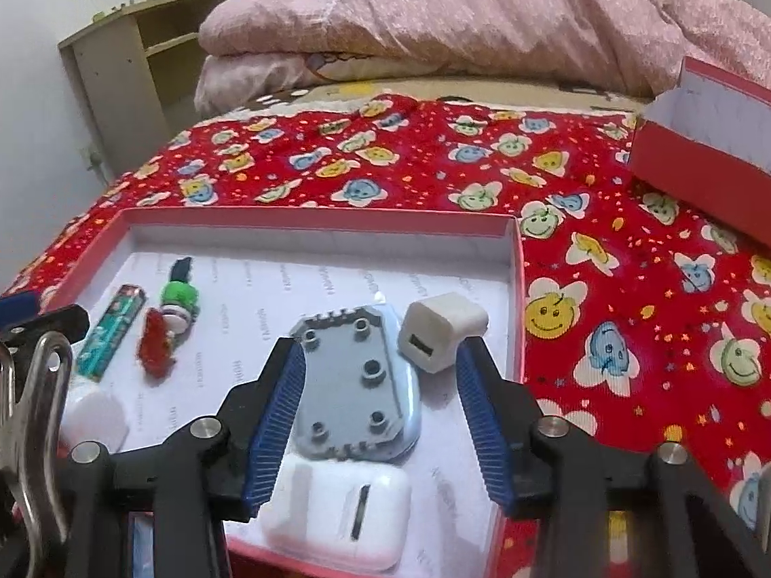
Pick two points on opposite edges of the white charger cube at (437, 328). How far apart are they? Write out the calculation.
Physical size: about 3.6 cm
Endpoints: (407, 359), (468, 298)
Apparent size = sqrt((468 - 407)^2 + (359 - 298)^2) = 86 px
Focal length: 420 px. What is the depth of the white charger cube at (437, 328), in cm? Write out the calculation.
Depth = focal length * physical size / apparent size = 420 * 3.6 / 86 = 17.6 cm
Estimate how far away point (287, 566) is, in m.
0.104
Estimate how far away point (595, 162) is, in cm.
33.1
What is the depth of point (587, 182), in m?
0.307
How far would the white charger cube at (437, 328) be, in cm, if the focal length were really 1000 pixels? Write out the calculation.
Depth = focal length * physical size / apparent size = 1000 * 3.6 / 86 = 41.9 cm
